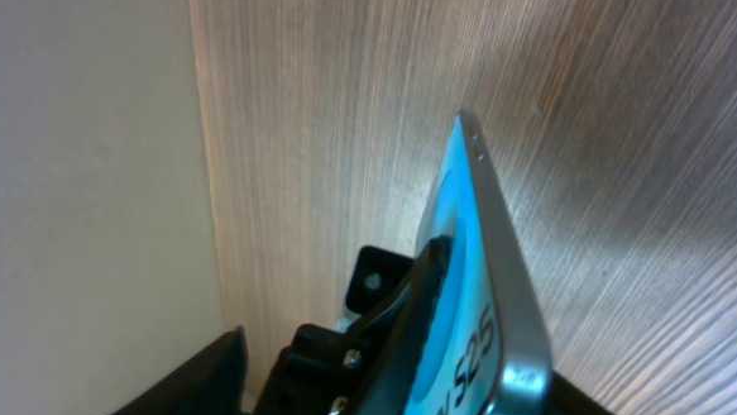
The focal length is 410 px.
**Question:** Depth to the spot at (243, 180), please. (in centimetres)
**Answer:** 52.0

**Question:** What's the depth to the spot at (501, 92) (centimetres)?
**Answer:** 28.0

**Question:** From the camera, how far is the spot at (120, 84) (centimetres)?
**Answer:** 41.8

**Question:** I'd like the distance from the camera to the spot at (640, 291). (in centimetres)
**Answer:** 28.2

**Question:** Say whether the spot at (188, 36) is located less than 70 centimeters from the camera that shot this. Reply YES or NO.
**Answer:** YES

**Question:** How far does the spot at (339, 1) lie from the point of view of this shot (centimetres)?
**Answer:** 32.5

